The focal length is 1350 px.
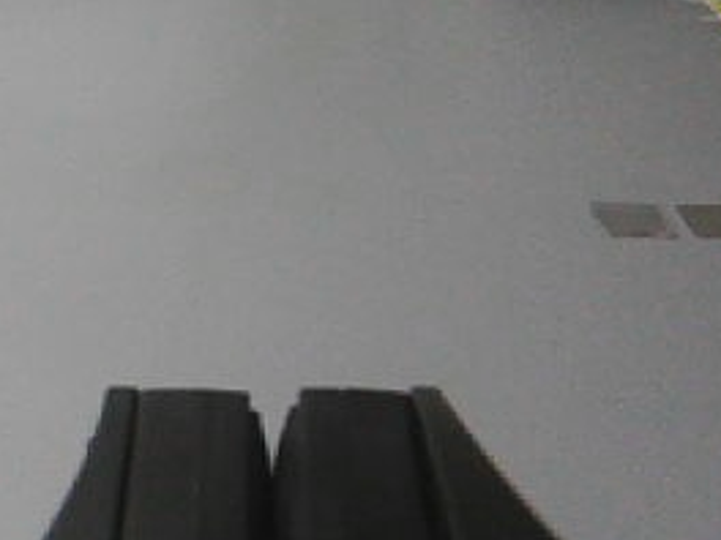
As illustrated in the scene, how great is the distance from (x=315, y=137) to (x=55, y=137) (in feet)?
1.51

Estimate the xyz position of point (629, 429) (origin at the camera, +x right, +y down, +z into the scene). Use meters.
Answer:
(0.327, 0.192, 1.715)

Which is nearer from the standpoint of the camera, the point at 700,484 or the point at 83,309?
the point at 700,484

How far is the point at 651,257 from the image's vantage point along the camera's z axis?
2.10 m

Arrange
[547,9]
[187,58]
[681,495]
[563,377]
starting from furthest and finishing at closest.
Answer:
[547,9] > [187,58] > [563,377] > [681,495]

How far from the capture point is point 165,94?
8.348 ft

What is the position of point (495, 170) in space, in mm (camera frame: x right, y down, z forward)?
(231, -171, 2331)

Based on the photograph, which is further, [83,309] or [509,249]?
[509,249]

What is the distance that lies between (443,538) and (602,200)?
2.19m

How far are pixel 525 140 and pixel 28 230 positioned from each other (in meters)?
0.92

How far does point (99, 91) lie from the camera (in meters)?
2.54

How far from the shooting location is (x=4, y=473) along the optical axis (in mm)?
1556

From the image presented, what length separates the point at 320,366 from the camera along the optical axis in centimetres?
177.6

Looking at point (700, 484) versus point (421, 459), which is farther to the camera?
point (700, 484)

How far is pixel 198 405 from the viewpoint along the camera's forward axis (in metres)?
0.14

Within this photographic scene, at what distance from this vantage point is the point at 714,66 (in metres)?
2.83

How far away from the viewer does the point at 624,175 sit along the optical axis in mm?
2349

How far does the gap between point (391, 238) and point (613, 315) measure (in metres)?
0.36

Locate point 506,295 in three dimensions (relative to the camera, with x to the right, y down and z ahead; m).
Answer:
(0.209, 0.036, 1.975)

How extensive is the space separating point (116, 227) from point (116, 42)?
0.82 meters

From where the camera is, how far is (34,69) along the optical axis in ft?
8.58

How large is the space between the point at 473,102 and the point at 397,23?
461 millimetres

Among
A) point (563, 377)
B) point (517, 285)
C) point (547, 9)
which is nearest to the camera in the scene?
point (563, 377)
